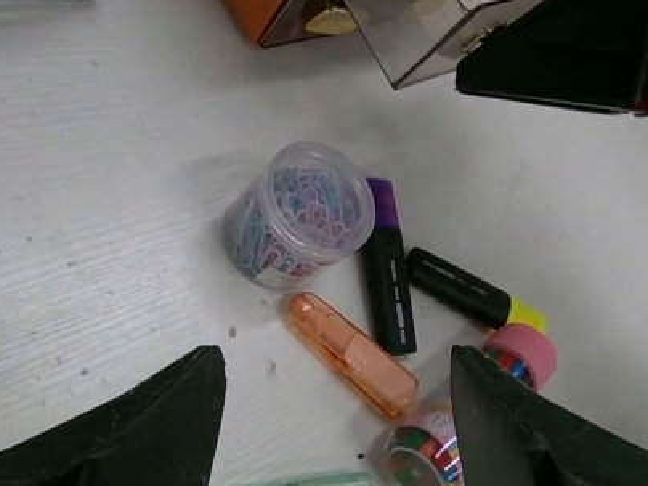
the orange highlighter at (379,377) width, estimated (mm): 25
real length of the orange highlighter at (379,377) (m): 0.085
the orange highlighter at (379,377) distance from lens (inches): 13.0
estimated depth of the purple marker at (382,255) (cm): 35.7
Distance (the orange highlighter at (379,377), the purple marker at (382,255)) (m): 0.071
